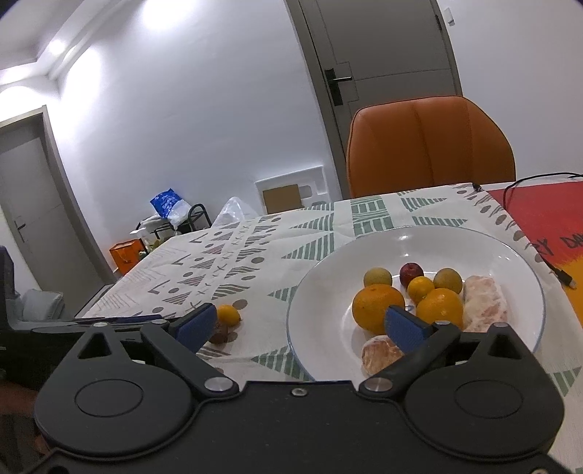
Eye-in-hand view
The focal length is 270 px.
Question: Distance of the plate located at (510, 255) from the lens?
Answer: around 7.3 in

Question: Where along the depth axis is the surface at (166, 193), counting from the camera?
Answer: around 74.1 in

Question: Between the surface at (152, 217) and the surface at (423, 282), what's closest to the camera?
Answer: the surface at (423, 282)

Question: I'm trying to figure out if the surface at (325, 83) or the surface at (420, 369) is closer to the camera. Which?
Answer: the surface at (420, 369)

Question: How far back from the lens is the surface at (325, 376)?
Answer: around 6.2 in

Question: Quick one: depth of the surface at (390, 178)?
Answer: around 25.4 in

